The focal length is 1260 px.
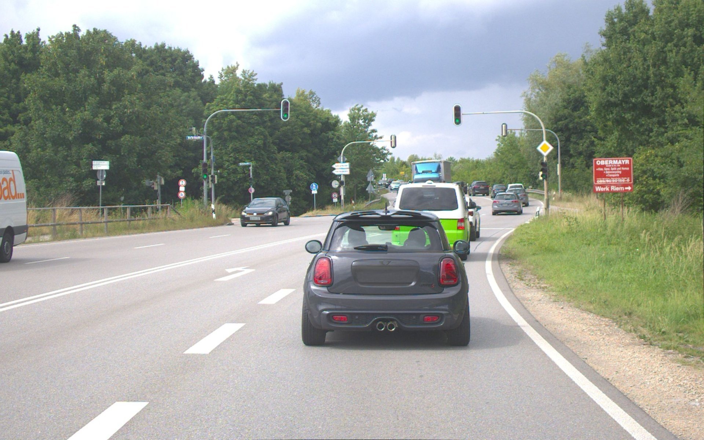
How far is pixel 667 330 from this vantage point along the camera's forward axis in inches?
572

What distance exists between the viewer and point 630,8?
57446mm

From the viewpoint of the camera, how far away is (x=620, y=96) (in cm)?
5673

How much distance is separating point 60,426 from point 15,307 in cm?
942

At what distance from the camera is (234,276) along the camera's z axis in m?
25.1

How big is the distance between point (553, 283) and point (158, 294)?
757 cm

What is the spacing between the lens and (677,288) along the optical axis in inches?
801

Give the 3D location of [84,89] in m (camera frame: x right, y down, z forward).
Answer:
(-13.54, -6.41, 64.28)

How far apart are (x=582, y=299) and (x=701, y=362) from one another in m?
6.92

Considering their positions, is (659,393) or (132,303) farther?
(132,303)

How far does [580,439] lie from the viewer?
807 centimetres

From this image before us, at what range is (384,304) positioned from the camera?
12.1 meters

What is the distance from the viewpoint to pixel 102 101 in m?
63.5

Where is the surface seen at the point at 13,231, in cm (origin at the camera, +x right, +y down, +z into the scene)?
(-778, 37, 2907)

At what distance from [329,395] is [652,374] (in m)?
3.26

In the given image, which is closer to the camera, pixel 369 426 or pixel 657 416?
pixel 369 426

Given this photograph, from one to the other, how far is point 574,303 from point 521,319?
2.63 metres

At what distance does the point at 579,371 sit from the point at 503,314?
5689 millimetres

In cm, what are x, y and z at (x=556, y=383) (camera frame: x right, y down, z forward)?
(173, 140, 1053)

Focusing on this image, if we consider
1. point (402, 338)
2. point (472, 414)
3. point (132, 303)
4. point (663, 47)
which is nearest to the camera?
point (472, 414)

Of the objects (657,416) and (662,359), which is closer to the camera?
(657,416)

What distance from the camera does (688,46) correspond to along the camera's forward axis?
55802mm

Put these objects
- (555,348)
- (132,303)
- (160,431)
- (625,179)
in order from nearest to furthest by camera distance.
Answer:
(160,431) → (555,348) → (132,303) → (625,179)
